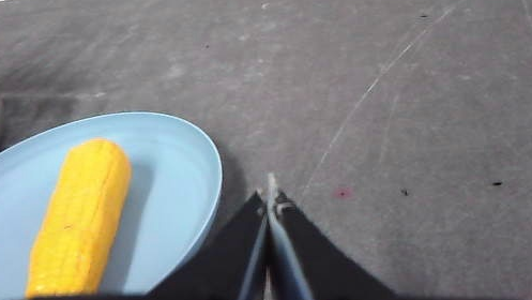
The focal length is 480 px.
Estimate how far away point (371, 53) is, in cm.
43.7
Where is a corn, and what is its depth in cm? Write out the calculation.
Pixel: (70, 254)
Opposite edges: (47, 212), (114, 234)
Size in the image = √((114 - 47)² + (234 - 212)²) = 71 px
True size ≈ 3.8 cm
Distance from the camera = focal length · true size / size in the image = 480 · 3.8 / 71 = 25.7 cm
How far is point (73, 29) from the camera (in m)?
0.63
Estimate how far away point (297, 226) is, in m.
0.10
